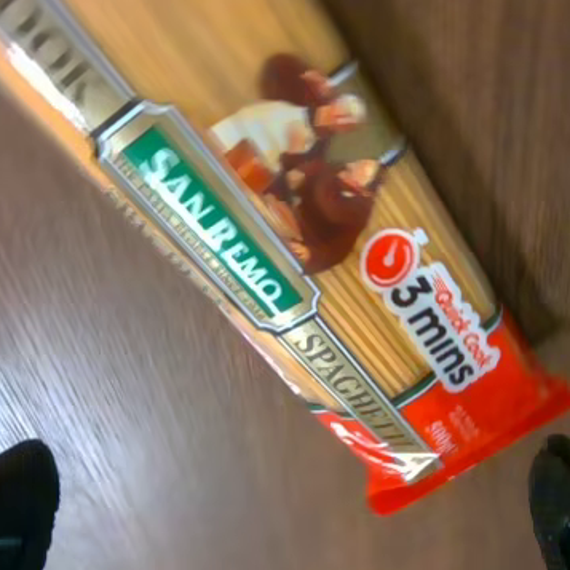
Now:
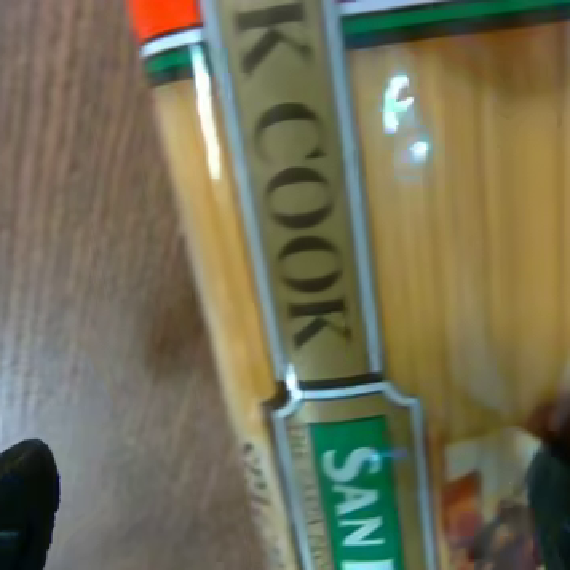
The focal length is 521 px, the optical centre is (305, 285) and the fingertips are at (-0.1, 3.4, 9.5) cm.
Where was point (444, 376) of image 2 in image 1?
[181, 80]
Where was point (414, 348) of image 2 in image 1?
[150, 70]
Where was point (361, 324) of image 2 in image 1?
[105, 72]
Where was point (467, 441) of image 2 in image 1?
[222, 121]
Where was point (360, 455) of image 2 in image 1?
[160, 157]
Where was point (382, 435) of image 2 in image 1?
[164, 137]
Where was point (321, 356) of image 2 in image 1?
[97, 105]
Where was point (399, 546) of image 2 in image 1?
[224, 206]
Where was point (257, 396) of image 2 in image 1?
[86, 154]
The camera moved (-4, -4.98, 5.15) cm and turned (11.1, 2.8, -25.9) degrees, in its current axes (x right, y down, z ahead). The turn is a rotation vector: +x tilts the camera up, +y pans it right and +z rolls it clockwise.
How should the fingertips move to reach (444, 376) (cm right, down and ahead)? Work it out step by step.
In image 1: (181, 80)
Lens distortion: small
Without the rotation = (181, 80) rotated by (-11.1, -2.8, 25.9) degrees = (239, 149)
Shift in y = 149 − 376 = -227 px
Pixels from centre = 149 − 285 = -136 px
Depth = (focal length × move down − pixels from centre × move ahead) / shift = (521 × (-4.98) − (-136) × 5.15) / (-227) = (-2594.58 − (-700.4)) / (-227) = -1894.18 / (-227) = 8.3 cm
Right of the camera = (x − centre x) × depth / focal length = (444 − 305) × 8.3 / 521 = 2.2 cm
Down from the camera = (y − centre y) × depth / focal length = (376 − 285) × 8.3 / 521 = 1.4 cm
Offset = (right, down, depth) − fingertips = (2.2, 1.4, 8.3) − (-0.1, 3.4, 9.5) = (2.3, -2.0, -1.2) cm
Would the fingertips close on that exact spot? no
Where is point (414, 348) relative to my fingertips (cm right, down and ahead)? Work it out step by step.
In image 1: (150, 70)
Lens distortion: small
Without the rotation = (150, 70) rotated by (-11.1, -2.8, 25.9) degrees = (217, 128)
Shift in y = 128 − 348 = -220 px
Pixels from centre = 128 − 285 = -157 px
Depth = (focal length × move down − pixels from centre × move ahead) / shift = (521 × (-4.98) − (-157) × 5.15) / (-220) = (-2594.58 − (-808.55)) / (-220) = -1786.03 / (-220) = 8.1 cm
Right of the camera = (x − centre x) × depth / focal length = (414 − 305) × 8.1 / 521 = 1.7 cm
Down from the camera = (y − centre y) × depth / focal length = (348 − 285) × 8.1 / 521 = 1.0 cm
Offset = (right, down, depth) − fingertips = (1.7, 1.0, 8.1) − (-0.1, 3.4, 9.5) = (1.8, -2.4, -1.4) cm
Would the fingertips close on that exact spot? no
